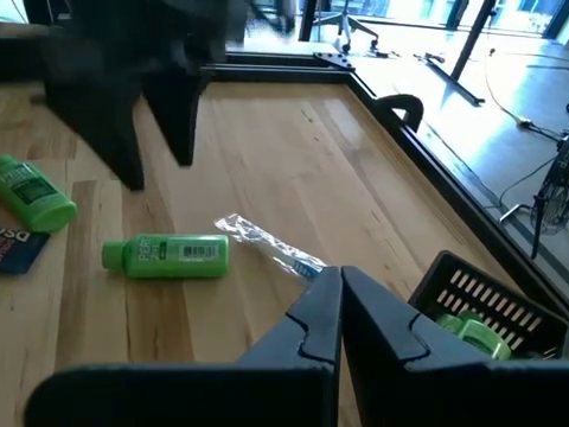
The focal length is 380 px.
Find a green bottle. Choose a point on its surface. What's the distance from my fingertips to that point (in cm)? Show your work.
Where the fingertips would meet: pixel (346, 278), depth: about 10.9 cm
Green bottle: pixel (154, 255), depth: about 30.2 cm
Ahead = object depth - fingertip depth = 30.2 - 10.9 = 19.3 cm
Right of the fingertips: about -13.2 cm
Down from the fingertips: about 1.5 cm
Distance = sqrt(ahead^2 + right^2 + down^2) = sqrt(19.3^2 + (-13.2)^2 + 1.5^2) = 23.4 cm
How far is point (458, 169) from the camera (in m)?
2.190
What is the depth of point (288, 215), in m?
0.401
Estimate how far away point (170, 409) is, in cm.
3.4
